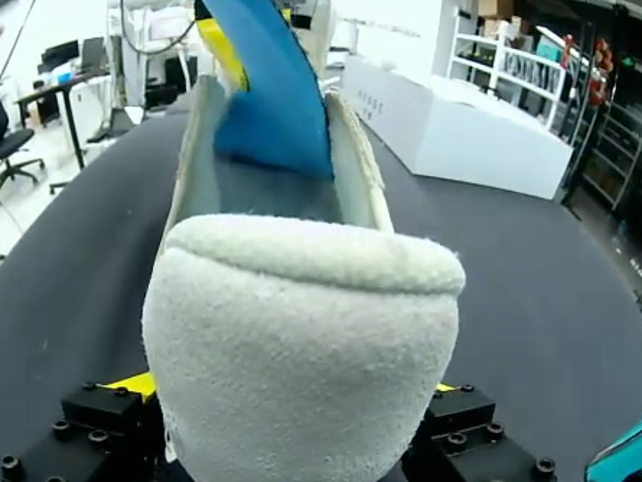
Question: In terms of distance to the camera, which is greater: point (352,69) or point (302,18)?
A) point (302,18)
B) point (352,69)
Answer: B)

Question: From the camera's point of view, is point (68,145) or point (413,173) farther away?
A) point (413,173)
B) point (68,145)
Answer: B)

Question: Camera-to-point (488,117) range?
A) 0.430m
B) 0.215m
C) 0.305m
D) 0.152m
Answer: C)

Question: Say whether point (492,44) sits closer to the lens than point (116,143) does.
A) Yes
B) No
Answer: B)

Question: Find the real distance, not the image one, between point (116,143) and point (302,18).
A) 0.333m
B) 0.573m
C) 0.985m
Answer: A)

